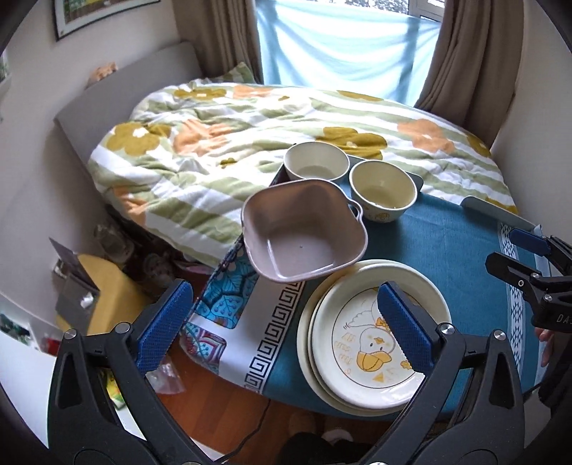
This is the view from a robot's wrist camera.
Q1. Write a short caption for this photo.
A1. Dishes on a table beside a bed

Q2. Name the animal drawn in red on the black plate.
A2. The plate is pale, and the drawing is a yellow duck.

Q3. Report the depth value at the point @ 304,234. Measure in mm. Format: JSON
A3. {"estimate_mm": 329}

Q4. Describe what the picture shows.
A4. A gripper with blue pads reaches over a table with a blue patterned cloth, holding bowls, cups and stacked plates, next to a bed with floral bedding in front of a curtained window.

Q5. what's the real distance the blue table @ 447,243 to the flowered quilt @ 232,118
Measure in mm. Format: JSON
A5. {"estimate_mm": 927}

